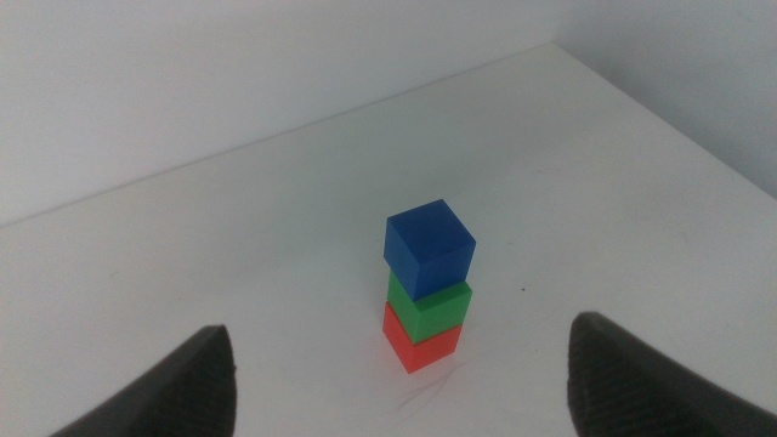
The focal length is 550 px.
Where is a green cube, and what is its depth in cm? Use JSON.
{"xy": [432, 315], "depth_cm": 43.6}
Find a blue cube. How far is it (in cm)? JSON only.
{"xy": [430, 242], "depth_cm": 40.2}
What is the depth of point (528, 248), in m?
0.617
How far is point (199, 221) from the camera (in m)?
0.629
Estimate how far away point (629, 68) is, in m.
0.918
